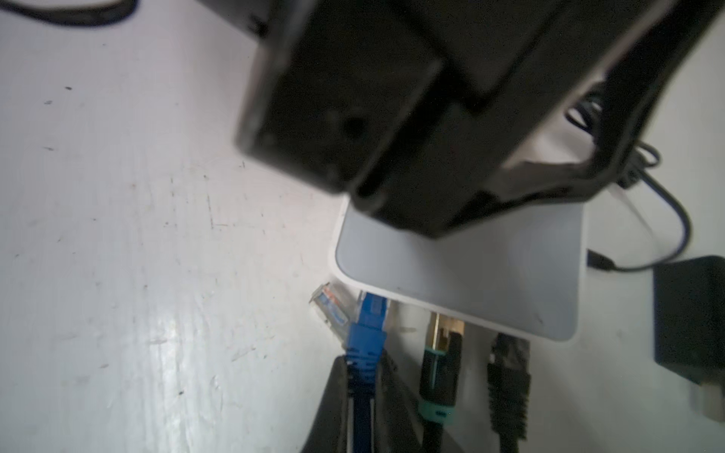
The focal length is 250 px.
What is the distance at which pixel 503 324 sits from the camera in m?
0.094

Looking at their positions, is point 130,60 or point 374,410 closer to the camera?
point 374,410

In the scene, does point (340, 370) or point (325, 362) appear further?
point (325, 362)

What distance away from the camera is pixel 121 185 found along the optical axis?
12.2 centimetres

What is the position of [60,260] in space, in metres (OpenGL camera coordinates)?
(-0.128, -0.015, -0.108)

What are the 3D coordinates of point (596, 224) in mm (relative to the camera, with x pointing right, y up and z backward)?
(135, -1, -146)

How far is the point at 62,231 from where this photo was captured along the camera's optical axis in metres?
0.112

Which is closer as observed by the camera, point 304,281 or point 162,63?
point 304,281

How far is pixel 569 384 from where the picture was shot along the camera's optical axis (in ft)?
0.371

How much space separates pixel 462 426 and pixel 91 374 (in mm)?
145

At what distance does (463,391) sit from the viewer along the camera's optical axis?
4.23 inches

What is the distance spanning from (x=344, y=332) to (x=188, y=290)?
2.73 inches

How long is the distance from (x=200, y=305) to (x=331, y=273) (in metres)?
0.057

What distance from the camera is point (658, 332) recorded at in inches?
4.86

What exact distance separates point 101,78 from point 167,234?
0.103 m

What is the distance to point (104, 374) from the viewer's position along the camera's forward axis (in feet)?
0.314

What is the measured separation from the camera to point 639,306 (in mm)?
130

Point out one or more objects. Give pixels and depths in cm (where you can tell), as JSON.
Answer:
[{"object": "blue Ethernet plug", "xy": [366, 337], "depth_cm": 9.2}, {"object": "flat white switch box", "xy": [463, 275]}]
